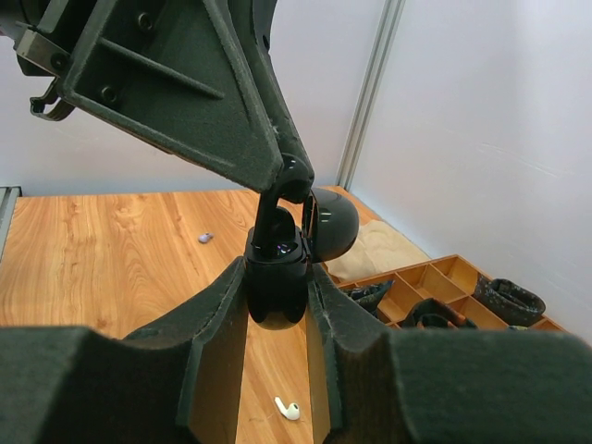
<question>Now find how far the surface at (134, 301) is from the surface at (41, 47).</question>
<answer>41.2 centimetres</answer>
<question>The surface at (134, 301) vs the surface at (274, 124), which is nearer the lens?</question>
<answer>the surface at (274, 124)</answer>
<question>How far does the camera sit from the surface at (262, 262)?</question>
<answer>10.8 centimetres</answer>
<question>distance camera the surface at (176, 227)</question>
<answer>64.9 centimetres</answer>
